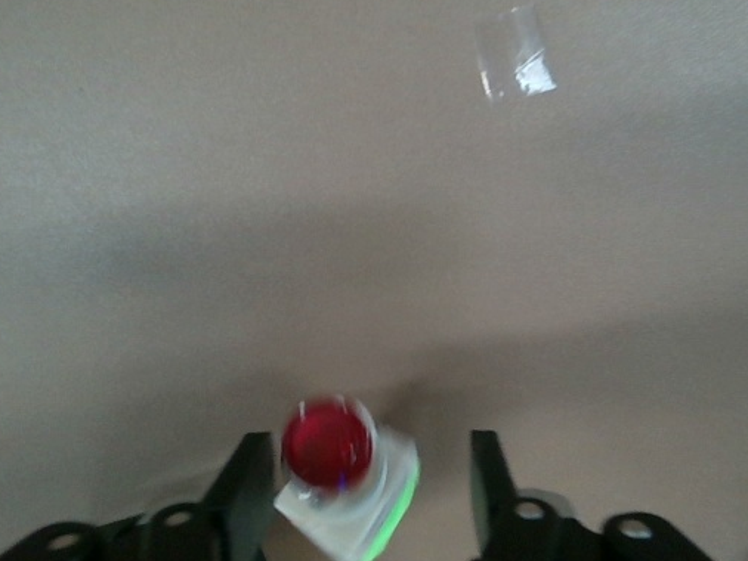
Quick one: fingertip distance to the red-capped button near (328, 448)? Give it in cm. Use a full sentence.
The distance from the fingertips to the red-capped button near (328, 448) is 1.4 centimetres.
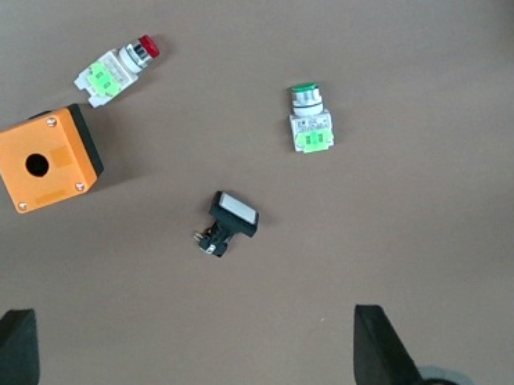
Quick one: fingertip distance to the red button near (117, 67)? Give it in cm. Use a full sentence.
The distance from the fingertips to the red button near (117, 67) is 36.6 centimetres.
